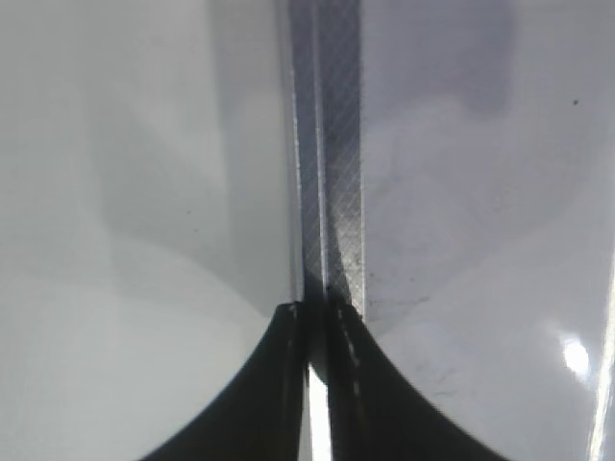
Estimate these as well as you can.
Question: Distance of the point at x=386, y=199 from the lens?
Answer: 0.118 m

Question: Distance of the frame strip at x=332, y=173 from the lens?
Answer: 0.115 m

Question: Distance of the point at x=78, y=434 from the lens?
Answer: 0.125 m

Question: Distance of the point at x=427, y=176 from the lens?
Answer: 0.118 m

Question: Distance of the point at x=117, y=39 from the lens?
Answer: 0.100 m

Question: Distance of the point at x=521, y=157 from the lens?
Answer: 0.120 m

